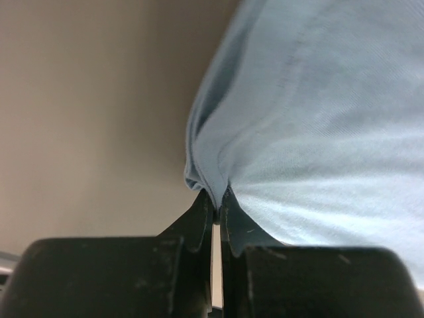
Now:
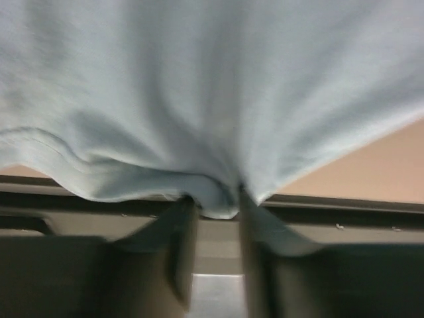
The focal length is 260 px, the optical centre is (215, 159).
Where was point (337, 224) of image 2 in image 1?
out of view
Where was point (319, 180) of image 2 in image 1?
out of view
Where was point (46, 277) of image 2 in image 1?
on the gripper
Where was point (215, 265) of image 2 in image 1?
out of view
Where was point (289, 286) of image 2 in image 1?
on the gripper
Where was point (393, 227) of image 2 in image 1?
out of view
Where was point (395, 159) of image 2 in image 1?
out of view
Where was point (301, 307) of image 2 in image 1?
on the gripper
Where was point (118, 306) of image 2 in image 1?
on the gripper
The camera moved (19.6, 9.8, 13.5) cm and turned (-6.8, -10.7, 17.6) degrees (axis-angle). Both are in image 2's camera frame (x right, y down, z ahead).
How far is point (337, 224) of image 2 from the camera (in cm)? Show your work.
Match in image 1: out of view, so can't triangulate
Depth by eye ≈ 21.8 cm
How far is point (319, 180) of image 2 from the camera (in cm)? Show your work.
Match in image 1: out of view, so can't triangulate
Depth by eye ≈ 16.9 cm
